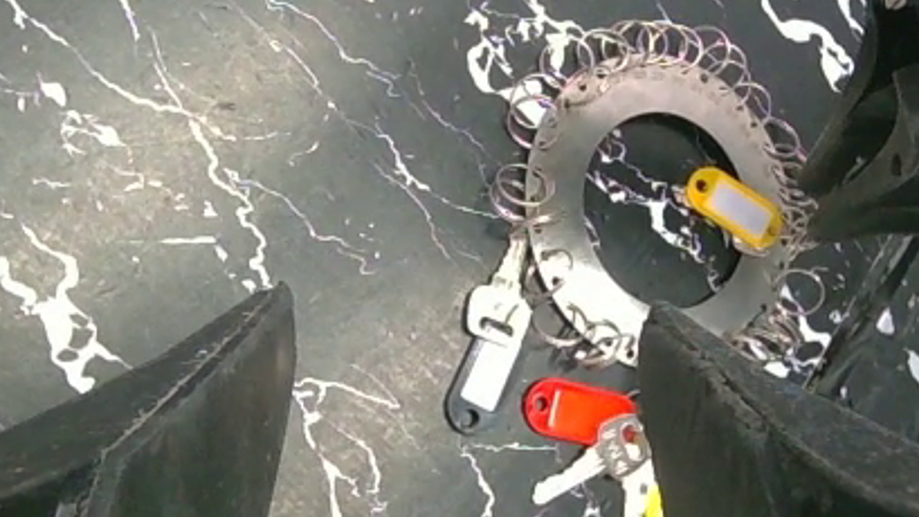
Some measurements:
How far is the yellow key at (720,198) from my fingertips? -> 0.270 metres
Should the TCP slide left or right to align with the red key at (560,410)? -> Right
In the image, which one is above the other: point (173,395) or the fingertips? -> The fingertips
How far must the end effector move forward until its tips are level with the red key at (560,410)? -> 0.079 metres
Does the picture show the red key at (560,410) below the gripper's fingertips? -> Yes
